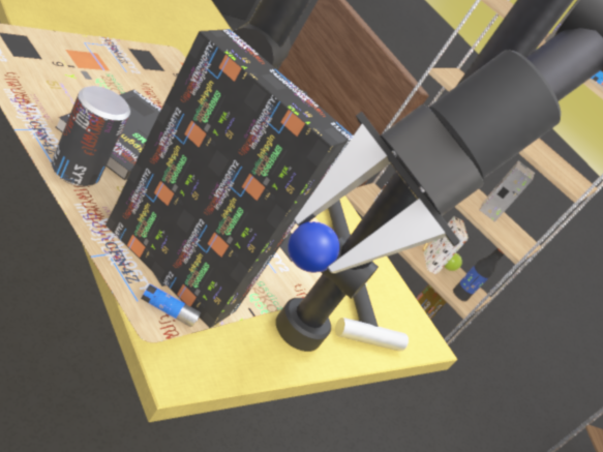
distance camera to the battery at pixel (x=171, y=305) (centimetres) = 82.2
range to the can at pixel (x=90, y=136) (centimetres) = 86.9
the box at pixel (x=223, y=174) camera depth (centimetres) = 77.3
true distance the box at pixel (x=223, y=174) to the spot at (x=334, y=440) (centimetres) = 129.0
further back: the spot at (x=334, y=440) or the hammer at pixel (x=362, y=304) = spot at (x=334, y=440)
